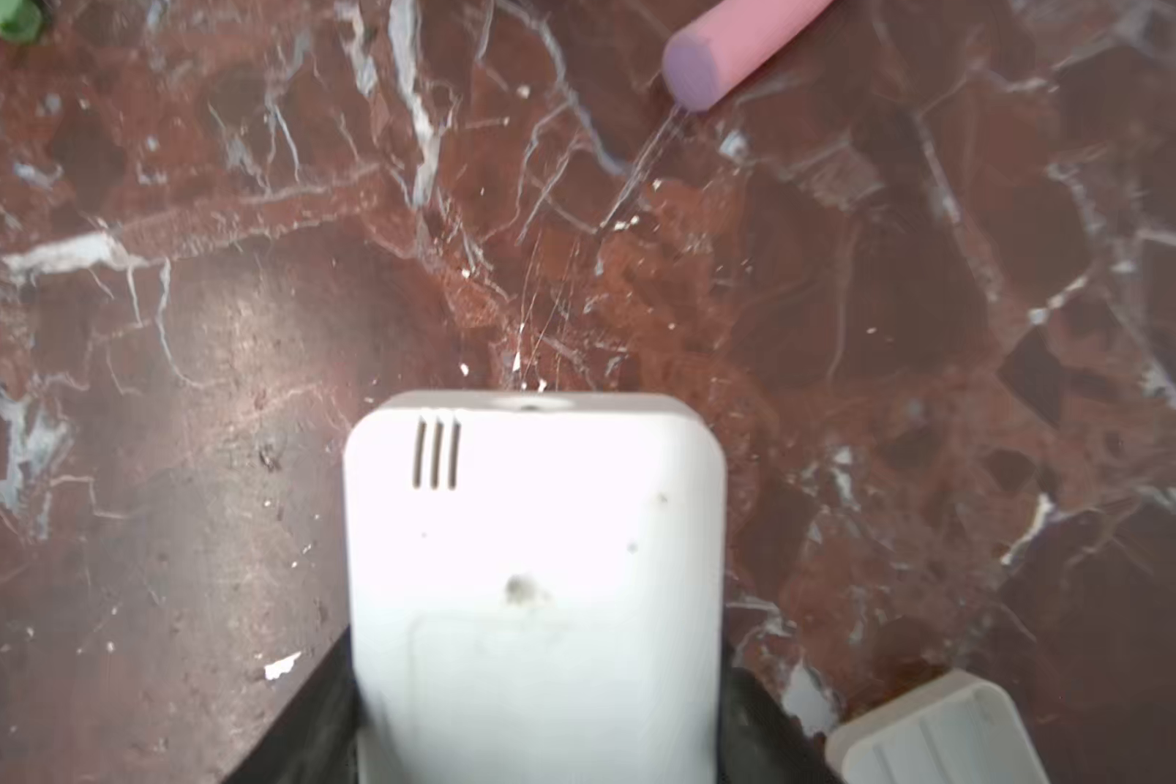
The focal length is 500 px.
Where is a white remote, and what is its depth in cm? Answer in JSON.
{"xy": [534, 574], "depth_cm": 6.4}
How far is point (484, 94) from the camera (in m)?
0.181
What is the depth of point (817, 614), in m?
0.154
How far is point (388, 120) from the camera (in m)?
0.178
